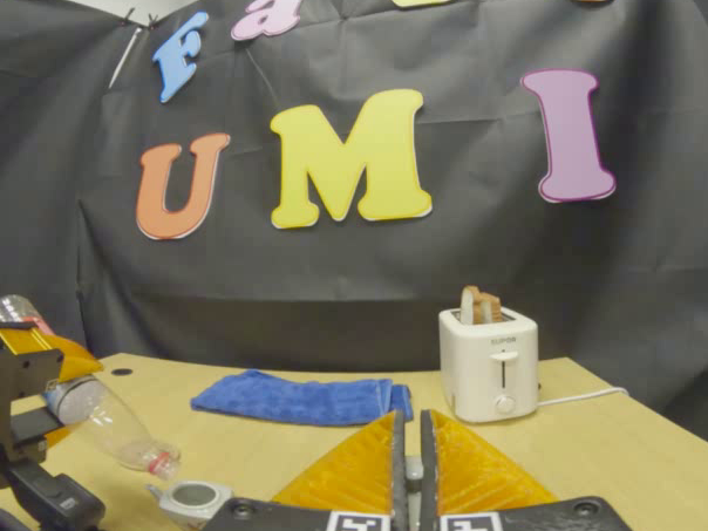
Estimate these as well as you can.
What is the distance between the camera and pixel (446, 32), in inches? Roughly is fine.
That's 28 in.
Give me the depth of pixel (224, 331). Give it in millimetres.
I'd say 850 mm.
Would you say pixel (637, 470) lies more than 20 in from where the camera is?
no
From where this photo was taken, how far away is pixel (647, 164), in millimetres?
I'd say 521 mm.
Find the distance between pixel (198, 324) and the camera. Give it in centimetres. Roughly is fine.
Pixel (198, 324) sits about 87 cm away.
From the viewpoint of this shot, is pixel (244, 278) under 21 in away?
no
